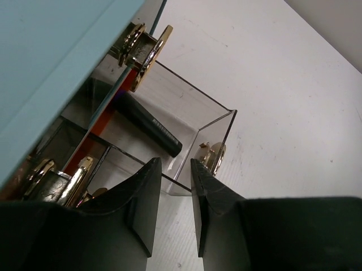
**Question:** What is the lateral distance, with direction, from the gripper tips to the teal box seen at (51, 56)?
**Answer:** 3 centimeters to the left.

